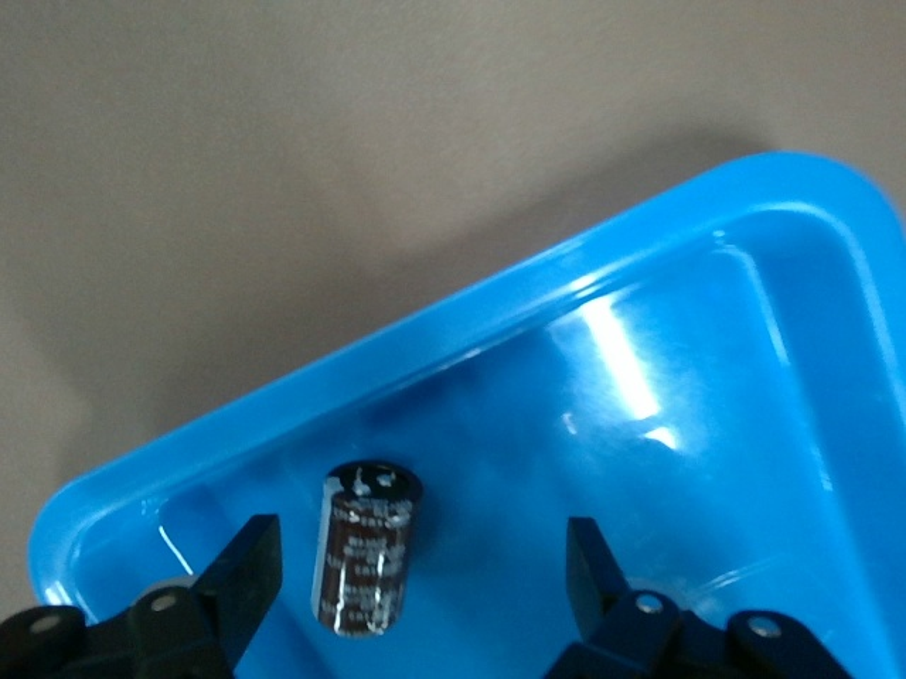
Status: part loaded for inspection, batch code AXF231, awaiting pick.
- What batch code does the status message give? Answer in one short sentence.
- The batch code is AXF231.
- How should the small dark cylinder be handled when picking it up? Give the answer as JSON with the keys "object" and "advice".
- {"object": "dark cylindrical capacitor", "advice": "Grip it gently around its sides, avoid squeezing hard or touching any metal leads, and treat it as possibly still charged."}
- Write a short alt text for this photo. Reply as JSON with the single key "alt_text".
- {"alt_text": "A dark cylindrical capacitor in a shiny blue tray, with two black gripper fingers at the bottom of the view."}
- Need to know how long the capacitor near <365, 549> is before moving on. Tell me briefly.
- Tip to tip, the capacitor near <365, 549> measures about 5.4 cm.
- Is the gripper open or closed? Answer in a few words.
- Open, with fingers apart.
